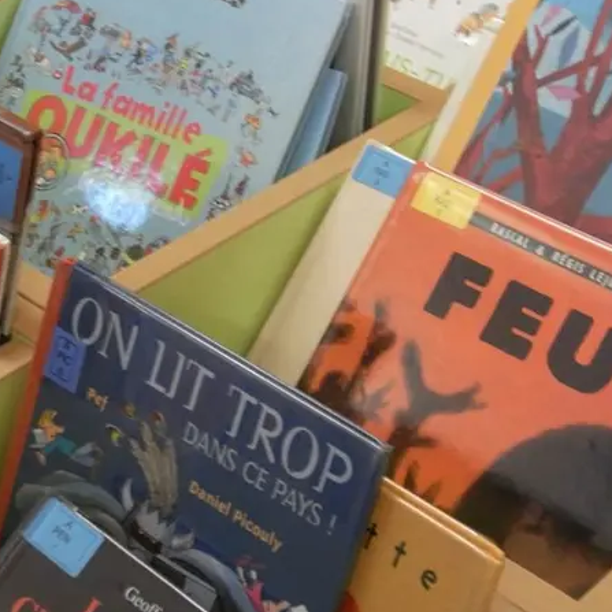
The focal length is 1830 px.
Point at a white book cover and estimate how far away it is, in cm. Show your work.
Pixel: (329, 262)
Opposite edges: (269, 371), (392, 152)
Span in the image = √((392 − 269)² + (371 − 152)²) = 251 px
True span ≈ 18.4 cm
Depth = focal length × true span / span in the image = 1830 × 18.4 / 251 = 134.2 cm
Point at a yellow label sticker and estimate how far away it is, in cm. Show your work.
Pixel: (447, 200)
Opposite edges: (416, 189), (474, 211)
Span in the image = √((474 − 416)² + (211 − 189)²) = 62 px
True span ≈ 4.3 cm
Depth = focal length × true span / span in the image = 1830 × 4.3 / 62 = 126.9 cm
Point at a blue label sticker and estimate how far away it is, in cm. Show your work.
Pixel: (2, 180)
Opposite edges: (0, 217), (4, 143)
Span in the image = √((4 − 0)² + (217 − 143)²) = 74 px
True span ≈ 4.9 cm
Depth = focal length × true span / span in the image = 1830 × 4.9 / 74 = 121.2 cm
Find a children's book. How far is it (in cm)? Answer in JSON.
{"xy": [154, 86], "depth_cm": 146.9}
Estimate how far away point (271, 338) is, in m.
1.353
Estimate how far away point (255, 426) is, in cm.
111.3
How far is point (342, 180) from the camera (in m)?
1.382
